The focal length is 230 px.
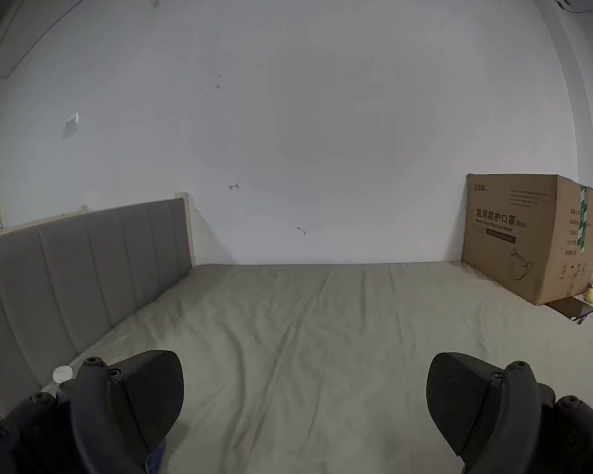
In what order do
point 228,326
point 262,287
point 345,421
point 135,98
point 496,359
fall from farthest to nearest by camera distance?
point 135,98, point 262,287, point 228,326, point 496,359, point 345,421

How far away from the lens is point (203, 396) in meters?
0.350

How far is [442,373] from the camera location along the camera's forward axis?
7.0cm

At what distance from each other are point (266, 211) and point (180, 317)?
65.6cm

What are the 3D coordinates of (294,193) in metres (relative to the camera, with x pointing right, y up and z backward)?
(-0.009, 0.209, -1.110)

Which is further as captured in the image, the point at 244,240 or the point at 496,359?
the point at 244,240

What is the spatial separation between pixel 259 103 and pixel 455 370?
1.215m

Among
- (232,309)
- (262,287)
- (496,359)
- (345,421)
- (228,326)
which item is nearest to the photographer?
(345,421)

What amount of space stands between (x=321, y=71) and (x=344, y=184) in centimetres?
59.4

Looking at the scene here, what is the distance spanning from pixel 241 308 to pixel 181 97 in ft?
3.675

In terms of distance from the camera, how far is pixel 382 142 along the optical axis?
1028mm

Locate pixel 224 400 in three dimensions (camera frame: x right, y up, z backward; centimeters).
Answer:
(-13.5, -29.8, -34.7)

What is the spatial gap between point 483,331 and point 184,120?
60.18 inches

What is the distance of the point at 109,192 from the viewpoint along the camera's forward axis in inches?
44.97

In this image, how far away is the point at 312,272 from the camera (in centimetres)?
101.3

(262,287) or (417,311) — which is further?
(262,287)

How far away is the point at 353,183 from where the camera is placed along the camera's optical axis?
42.64 inches

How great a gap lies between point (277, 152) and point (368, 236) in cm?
60.6

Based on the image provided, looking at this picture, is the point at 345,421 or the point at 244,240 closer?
the point at 345,421

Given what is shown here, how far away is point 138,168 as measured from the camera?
1.106 meters

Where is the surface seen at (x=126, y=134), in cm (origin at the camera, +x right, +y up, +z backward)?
(-101.2, 61.5, -106.3)

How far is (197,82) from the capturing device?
998 mm

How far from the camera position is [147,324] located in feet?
1.920
